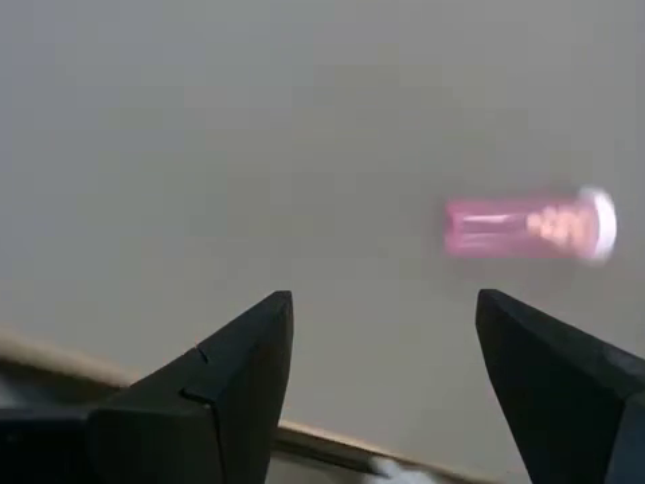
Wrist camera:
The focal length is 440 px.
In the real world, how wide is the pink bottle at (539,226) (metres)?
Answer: 0.024 metres
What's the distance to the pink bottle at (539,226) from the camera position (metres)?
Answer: 0.179 metres
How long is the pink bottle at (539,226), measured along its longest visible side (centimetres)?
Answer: 6.5 centimetres
